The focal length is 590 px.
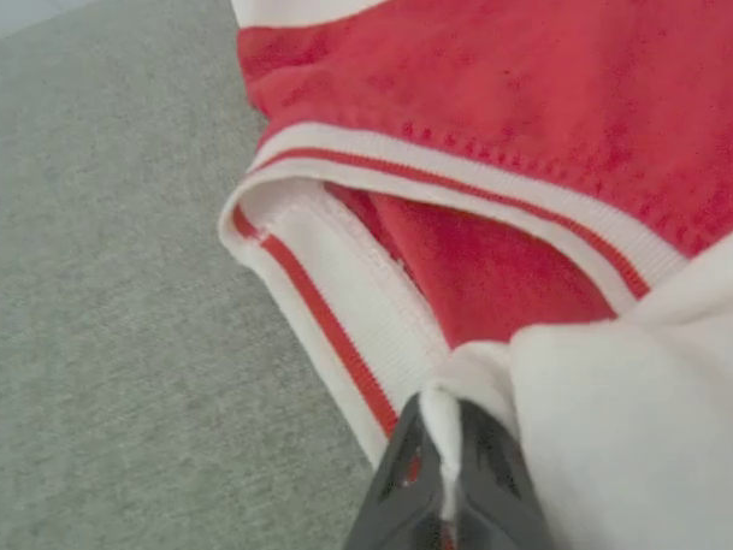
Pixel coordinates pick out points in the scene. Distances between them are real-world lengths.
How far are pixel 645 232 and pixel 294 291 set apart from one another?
0.223 ft

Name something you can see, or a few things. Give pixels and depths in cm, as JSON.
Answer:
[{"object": "striped collar", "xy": [341, 313], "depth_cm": 11.5}]

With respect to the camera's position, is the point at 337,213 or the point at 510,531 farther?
the point at 337,213

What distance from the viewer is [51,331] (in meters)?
0.141

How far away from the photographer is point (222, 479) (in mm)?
105

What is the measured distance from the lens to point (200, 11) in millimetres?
221

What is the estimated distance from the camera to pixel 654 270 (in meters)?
0.100

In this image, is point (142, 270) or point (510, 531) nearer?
point (510, 531)

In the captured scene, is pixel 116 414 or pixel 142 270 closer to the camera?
pixel 116 414

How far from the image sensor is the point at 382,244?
120 millimetres

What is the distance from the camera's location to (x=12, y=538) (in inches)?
4.40

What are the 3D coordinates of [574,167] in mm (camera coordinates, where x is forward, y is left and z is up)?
(114, -41, 21)

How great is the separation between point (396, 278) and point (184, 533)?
0.057 meters

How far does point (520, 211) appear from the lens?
0.111 m

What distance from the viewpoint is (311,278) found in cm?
12.0

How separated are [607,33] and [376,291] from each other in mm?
83

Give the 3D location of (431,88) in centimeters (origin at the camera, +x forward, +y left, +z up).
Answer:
(13.8, -1.5, 4.3)

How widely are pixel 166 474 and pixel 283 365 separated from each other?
2.7 cm
